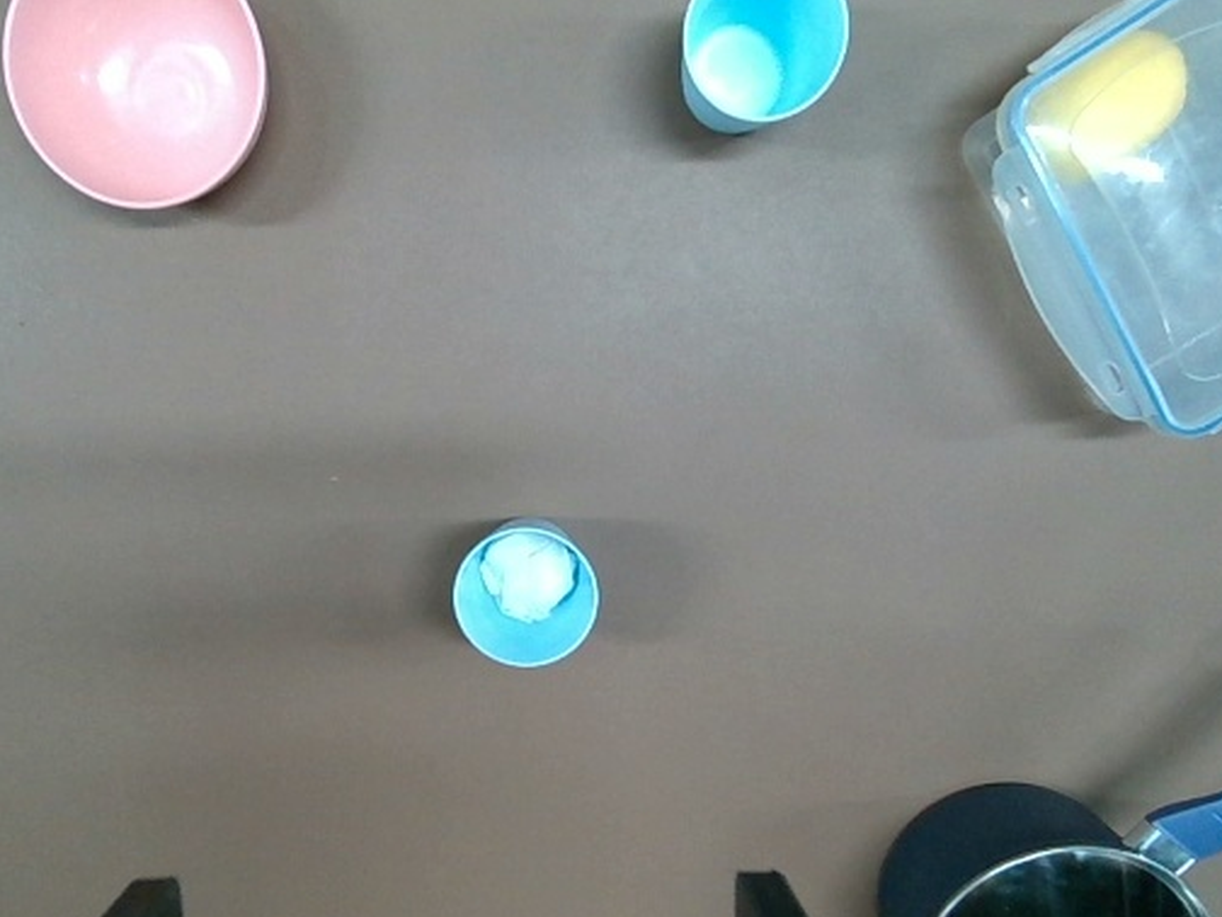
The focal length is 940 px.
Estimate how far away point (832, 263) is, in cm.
53.5
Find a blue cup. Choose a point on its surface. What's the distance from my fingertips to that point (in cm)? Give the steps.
Where the fingertips would meet: at (463, 886), depth ~ 16.4 cm
Blue cup: at (764, 42), depth ~ 50.4 cm
Forward = object depth - fingertip depth = 50.4 - 16.4 = 34.0 cm
Right of the fingertips ~ 14.1 cm
Down from the fingertips ~ -33.1 cm
Total distance = sqrt(forward**2 + right**2 + down**2) = sqrt(34.0**2 + 14.1**2 + (-33.1)**2) = 49.5 cm
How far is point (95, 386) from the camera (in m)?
0.568
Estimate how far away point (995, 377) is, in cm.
54.6
